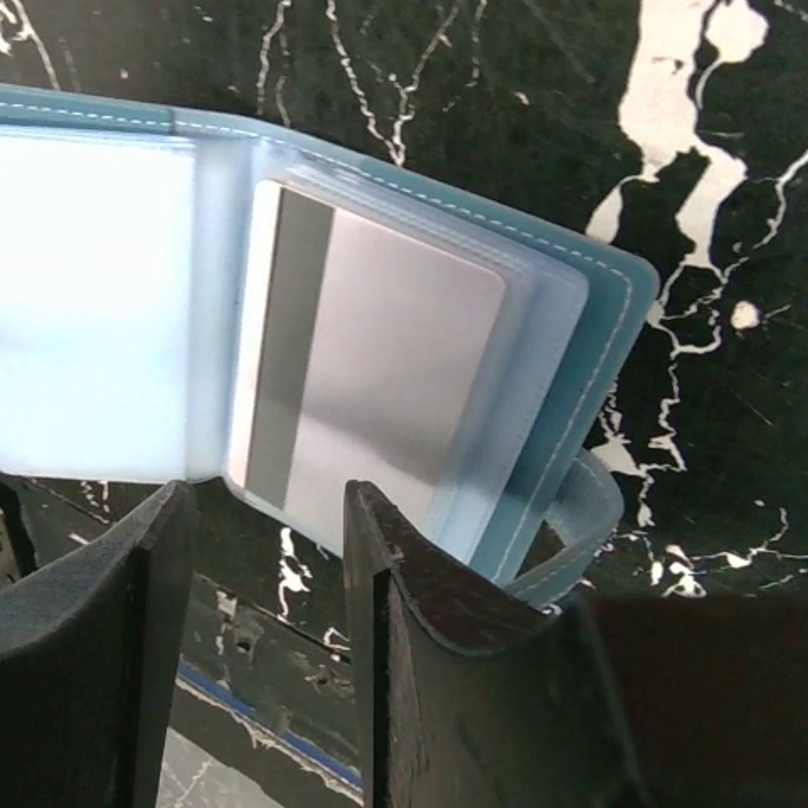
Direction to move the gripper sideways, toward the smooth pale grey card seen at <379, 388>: right.
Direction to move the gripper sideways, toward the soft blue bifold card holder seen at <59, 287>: left.
